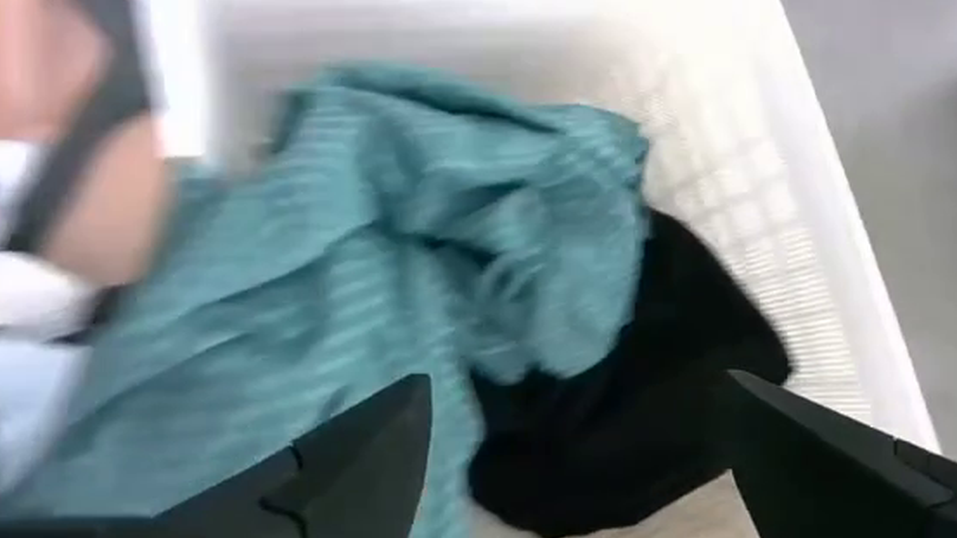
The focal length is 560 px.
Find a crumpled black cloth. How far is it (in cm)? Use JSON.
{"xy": [625, 414], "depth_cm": 33.2}
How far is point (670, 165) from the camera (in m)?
0.395
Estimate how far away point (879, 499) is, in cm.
6.2
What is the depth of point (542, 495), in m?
0.317
